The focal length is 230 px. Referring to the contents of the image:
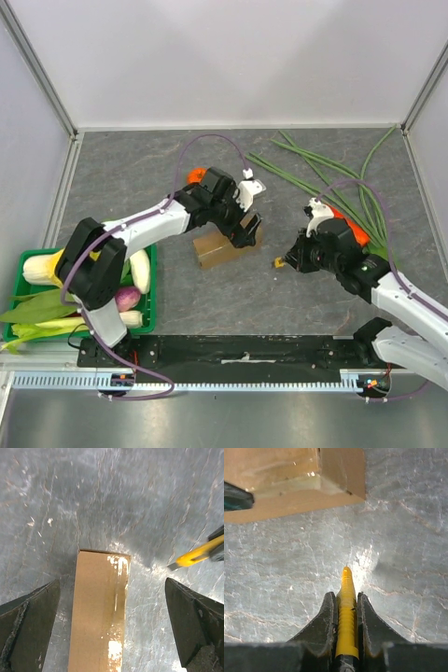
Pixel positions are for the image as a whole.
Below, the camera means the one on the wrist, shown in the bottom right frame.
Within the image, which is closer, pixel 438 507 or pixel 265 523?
pixel 438 507

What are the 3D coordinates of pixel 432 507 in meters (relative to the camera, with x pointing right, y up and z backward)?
(0.089, 0.048, -0.211)

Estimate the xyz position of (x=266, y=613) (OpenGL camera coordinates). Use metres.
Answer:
(-0.091, -0.070, -0.307)

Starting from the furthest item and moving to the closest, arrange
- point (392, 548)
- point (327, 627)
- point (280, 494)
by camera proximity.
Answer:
point (392, 548)
point (280, 494)
point (327, 627)

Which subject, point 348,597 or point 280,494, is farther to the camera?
point 280,494

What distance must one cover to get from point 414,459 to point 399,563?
0.10 meters

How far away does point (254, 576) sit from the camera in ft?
1.03

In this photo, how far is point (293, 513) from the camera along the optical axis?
10.97 inches

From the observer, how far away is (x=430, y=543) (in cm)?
21.3

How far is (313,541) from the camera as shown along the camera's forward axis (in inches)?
10.64

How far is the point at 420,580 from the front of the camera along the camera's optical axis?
218 millimetres

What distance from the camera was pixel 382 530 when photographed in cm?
23.3

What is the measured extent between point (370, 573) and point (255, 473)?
0.14 metres

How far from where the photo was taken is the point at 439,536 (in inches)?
8.22

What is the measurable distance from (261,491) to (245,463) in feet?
0.08

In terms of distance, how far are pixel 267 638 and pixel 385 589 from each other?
0.17m

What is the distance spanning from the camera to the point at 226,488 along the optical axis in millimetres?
120
